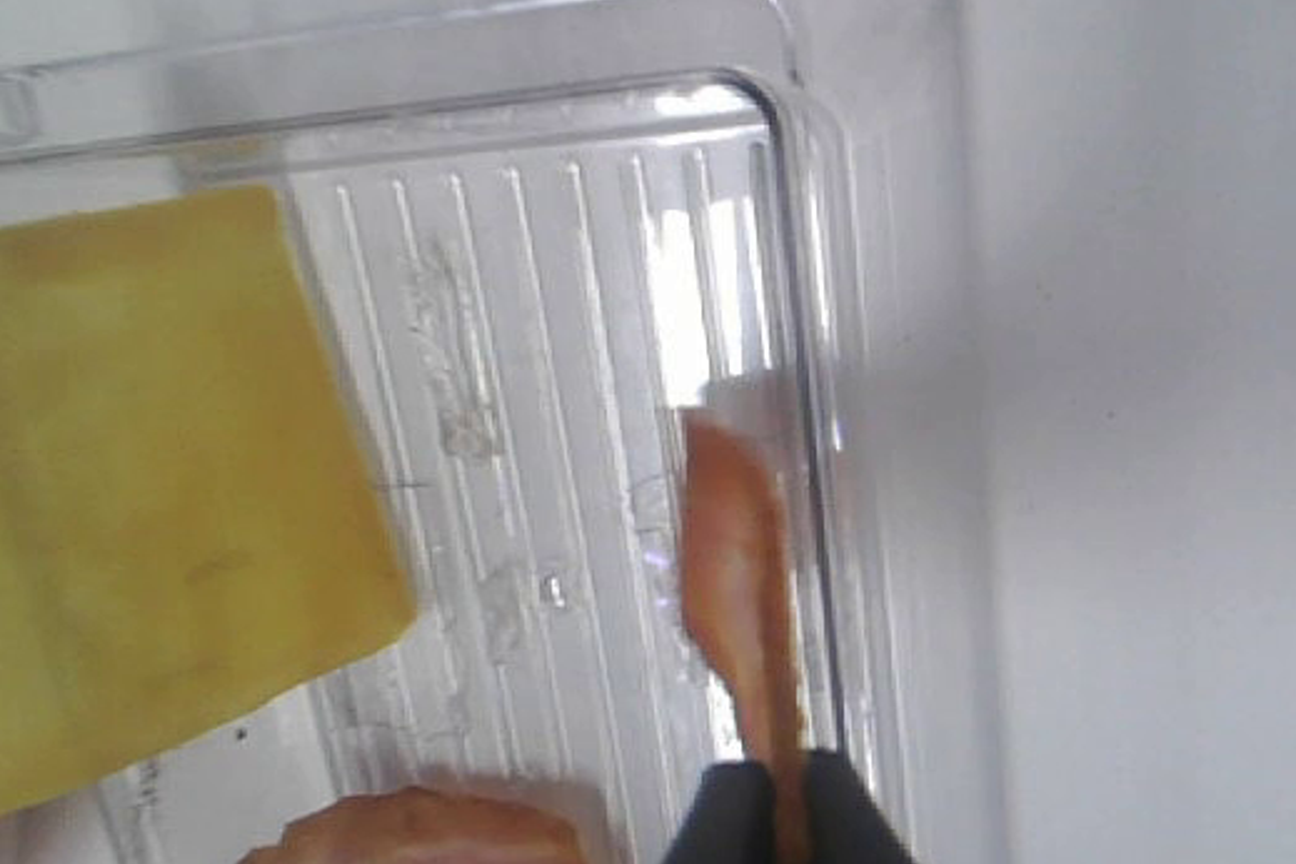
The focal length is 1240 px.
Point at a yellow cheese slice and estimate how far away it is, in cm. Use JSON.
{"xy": [176, 555], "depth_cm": 21.1}
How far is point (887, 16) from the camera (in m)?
0.193
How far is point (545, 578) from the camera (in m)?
0.244
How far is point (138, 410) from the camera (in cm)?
20.4
